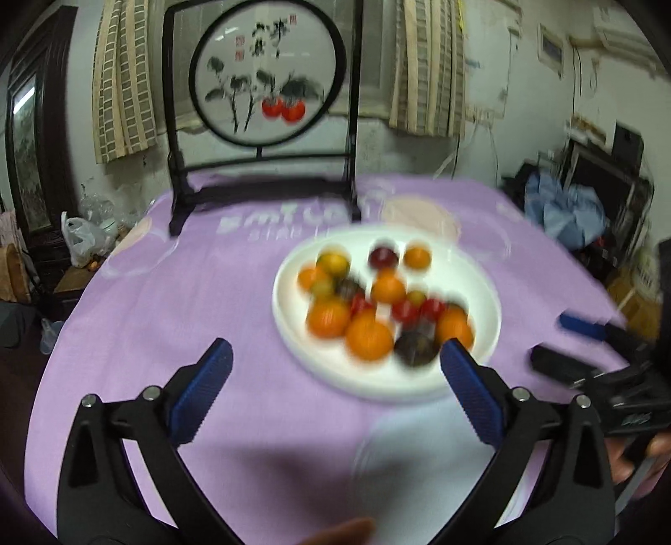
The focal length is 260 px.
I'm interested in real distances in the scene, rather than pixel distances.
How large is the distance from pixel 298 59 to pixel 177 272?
0.371 metres

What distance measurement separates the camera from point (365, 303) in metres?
0.251

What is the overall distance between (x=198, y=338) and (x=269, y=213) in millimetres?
279

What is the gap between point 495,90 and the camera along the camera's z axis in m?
0.864

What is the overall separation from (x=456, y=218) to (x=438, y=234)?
75 mm

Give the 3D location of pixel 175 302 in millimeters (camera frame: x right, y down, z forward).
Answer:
(-198, 45, 274)

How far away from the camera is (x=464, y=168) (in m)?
1.113

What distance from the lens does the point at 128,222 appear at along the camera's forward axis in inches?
36.05

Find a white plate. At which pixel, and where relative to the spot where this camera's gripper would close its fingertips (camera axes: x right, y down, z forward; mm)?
[482,336], offset (155, 38, 103)

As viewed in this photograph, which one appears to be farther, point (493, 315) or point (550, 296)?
point (550, 296)

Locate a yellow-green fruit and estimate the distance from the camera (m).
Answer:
[323, 288], 0.272 m

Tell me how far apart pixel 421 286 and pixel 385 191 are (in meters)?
0.293

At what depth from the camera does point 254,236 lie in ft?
1.274

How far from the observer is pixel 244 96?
1.163 feet

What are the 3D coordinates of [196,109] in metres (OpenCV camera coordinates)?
(-0.265, -0.300, 0.372)

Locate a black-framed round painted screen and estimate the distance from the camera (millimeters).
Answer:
(263, 97), 353 millimeters

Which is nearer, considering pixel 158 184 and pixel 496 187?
pixel 158 184

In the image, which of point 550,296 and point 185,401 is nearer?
point 185,401

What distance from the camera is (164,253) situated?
0.350m

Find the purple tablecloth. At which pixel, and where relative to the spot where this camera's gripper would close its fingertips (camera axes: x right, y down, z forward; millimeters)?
(188, 293), offset (-187, 0, 159)

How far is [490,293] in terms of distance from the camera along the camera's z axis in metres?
0.266
